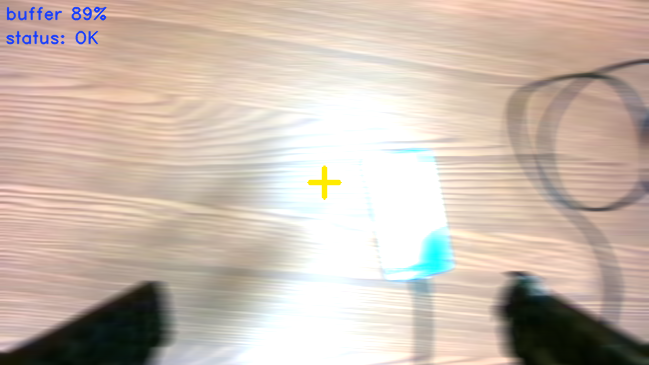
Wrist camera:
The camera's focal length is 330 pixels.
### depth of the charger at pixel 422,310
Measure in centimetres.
41.9 cm

